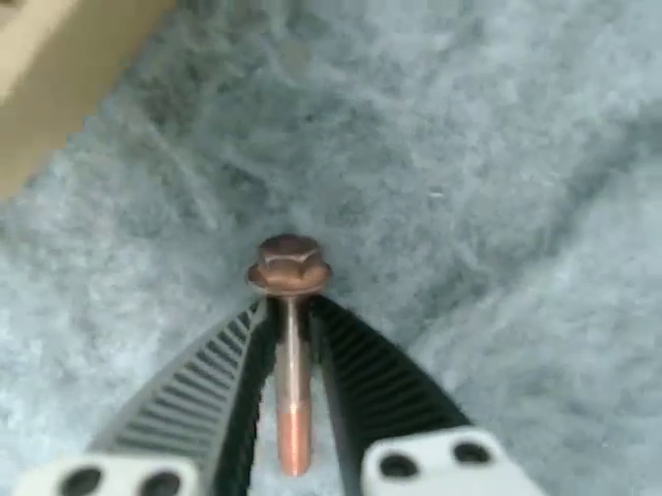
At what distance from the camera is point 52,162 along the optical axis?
132 millimetres

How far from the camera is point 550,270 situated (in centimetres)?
12.7

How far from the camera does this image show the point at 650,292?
0.124 meters

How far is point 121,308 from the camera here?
0.144 metres

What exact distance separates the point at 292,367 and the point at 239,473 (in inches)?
1.58

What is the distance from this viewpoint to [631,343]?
5.12 inches

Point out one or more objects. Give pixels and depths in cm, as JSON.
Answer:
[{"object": "hex bolt", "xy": [293, 357], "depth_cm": 12.3}]

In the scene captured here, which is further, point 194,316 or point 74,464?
point 194,316

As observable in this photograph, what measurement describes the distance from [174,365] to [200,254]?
4.7 cm

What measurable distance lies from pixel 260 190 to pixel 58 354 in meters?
0.086

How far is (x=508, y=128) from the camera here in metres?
0.121

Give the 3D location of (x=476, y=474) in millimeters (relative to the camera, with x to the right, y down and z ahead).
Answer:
(22, 33, 70)

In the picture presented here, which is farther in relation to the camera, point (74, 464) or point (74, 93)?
point (74, 93)

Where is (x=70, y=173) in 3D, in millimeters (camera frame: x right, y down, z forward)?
(-73, -22, 132)

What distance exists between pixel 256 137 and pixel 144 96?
0.032 meters

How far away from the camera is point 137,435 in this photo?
8.0cm

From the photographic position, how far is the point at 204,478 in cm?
7.3

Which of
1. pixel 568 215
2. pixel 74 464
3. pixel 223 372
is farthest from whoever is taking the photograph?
pixel 568 215
